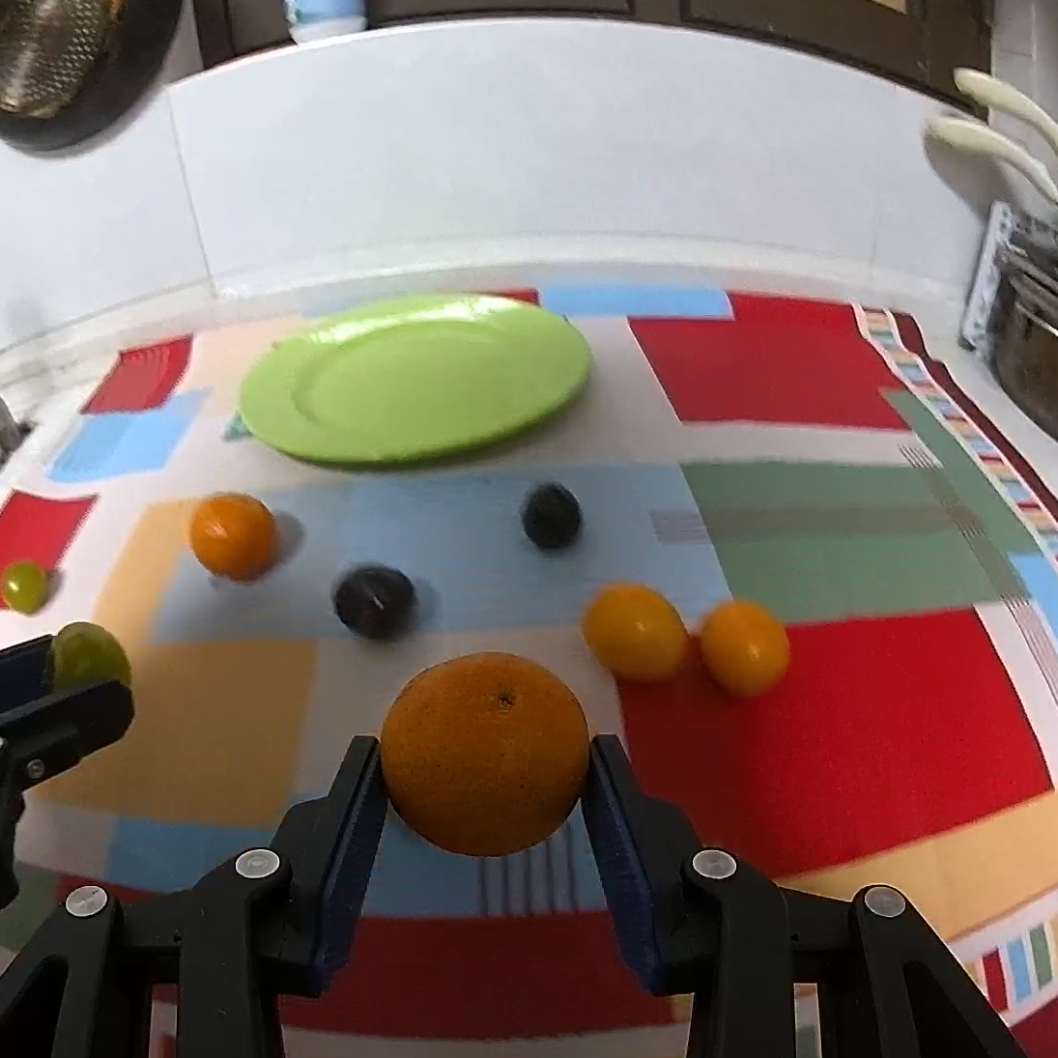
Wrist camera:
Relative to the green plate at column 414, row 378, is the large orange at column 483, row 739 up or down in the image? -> down
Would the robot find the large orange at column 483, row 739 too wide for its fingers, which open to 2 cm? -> yes
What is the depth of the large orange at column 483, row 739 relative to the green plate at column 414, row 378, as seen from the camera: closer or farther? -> closer
